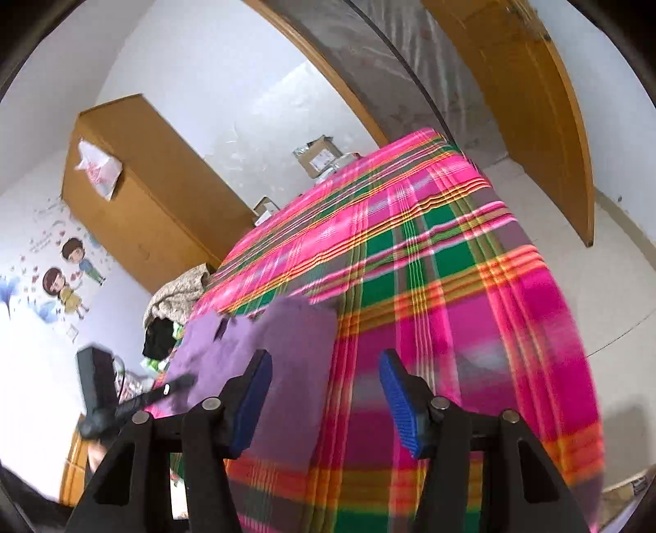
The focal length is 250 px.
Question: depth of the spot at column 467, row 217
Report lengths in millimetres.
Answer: Its depth is about 222 mm.

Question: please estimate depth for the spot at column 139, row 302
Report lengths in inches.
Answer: The camera is 59.3 in from the spot at column 139, row 302.

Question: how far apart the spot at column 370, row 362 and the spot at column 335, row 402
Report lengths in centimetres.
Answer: Roughly 4.2 cm.

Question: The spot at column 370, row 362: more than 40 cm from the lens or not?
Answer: No

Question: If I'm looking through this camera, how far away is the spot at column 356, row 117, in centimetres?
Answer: Close to 114.8 cm.

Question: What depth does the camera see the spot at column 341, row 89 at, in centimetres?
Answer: I'd estimate 103.3 cm.

